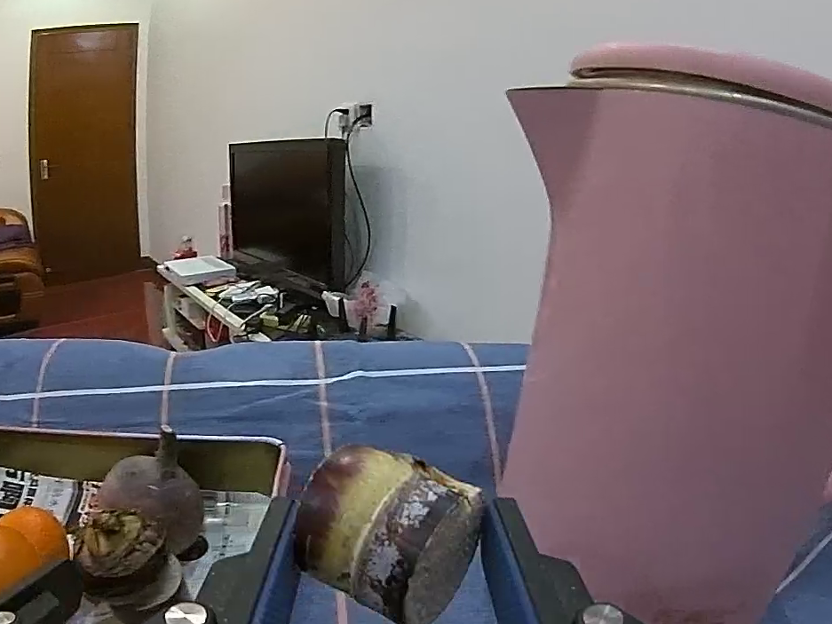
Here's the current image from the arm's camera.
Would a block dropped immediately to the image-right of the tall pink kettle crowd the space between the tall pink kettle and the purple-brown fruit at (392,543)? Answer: no
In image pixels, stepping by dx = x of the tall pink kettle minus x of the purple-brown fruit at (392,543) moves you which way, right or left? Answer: right
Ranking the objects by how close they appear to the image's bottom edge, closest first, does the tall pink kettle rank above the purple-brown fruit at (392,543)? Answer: no
